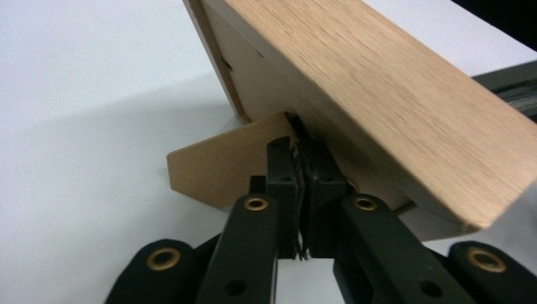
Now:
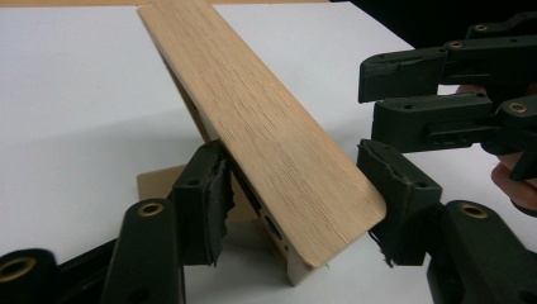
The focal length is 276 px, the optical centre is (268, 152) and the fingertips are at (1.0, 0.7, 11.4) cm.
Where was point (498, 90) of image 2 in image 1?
out of view
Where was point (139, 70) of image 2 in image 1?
[151, 36]
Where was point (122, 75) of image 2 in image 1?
[132, 42]
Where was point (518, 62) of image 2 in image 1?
out of view
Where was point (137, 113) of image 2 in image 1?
[155, 83]
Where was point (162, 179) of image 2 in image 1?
[195, 155]
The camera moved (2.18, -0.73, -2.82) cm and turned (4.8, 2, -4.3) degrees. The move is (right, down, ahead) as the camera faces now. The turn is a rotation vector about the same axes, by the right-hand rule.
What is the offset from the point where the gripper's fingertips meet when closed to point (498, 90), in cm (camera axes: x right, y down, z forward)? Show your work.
In image 1: out of view, so can't triangulate
Depth ≈ 13.8 cm
Right of the camera = (x - centre x) · depth / focal length = (498 - 268) · 13.8 / 276 = 11.5 cm
Down from the camera = (y - centre y) · depth / focal length = (90 - 152) · 13.8 / 276 = -3.1 cm
From the fingertips = (right, down, depth) - fingertips = (11.5, -3.1, 13.8) - (1.0, 0.7, 11.4) = (10.5, -3.8, 2.4) cm
Would the fingertips close on that exact spot? no
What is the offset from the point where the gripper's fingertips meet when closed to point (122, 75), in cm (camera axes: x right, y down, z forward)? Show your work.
In image 1: (132, 42)
Lens distortion: small
With the camera's turn undone = (132, 42) rotated by (-4.8, -2, 4.3) degrees = (132, 56)
Disparity in y = 56 - 75 = -19 px
Pixels from centre = 56 - 152 = -96 px
Depth = (focal length · move down - pixels from centre · move ahead) / disparity = (276 · (-0.73) - (-96) · (-2.82)) / (-19) = (-201.48 - 270.72) / (-19) = -472.2 / (-19) = 24.9 cm
Right of the camera ≈ -13.4 cm
Down from the camera ≈ -7.0 cm
From the fingertips = (right, down, depth) - fingertips = (-13.4, -7.0, 24.9) - (1.0, 0.7, 11.4) = (-14.4, -7.7, 13.5) cm
Would the fingertips close on that exact spot? no
